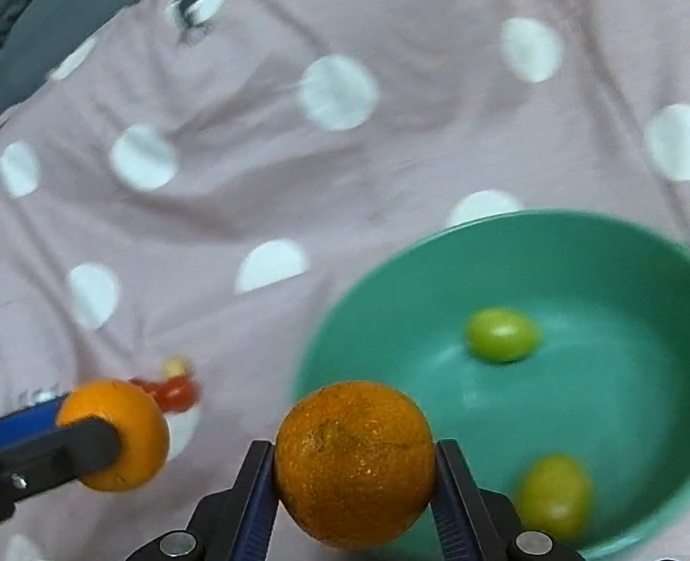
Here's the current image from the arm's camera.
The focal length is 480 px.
Going by depth from the camera, is the spot at 443,452 the nearer one relative to the spot at 248,248? (yes/no)
Answer:
yes
Quick one: depth of the spot at 609,398, in inches? Round it. Leave out the unit.
Answer:
9
I want to know how far the spot at 199,519 is from the camera. Report lengths in inches. Round it. Leave out the unit.
Answer:
3
Could you estimate how far the spot at 41,362 is from the camera, in inches? Round it. Leave out the unit.
Answer:
17
At what distance from the camera does the spot at 200,348 appear, in inches? Round it. Leave out the unit.
Answer:
17
How far is it from the spot at 41,362 over to the spot at 443,452, in inches? Round it. Leave out the unit.
Answer:
19
Depth to the spot at 214,140, please. Report lengths in inches. Round it. Leave out the unit.
Answer:
17
Measure the straight-line distance from the spot at 214,140 to the spot at 609,398. Report lengths in inches. Round it. Leave out the unit.
Answer:
15
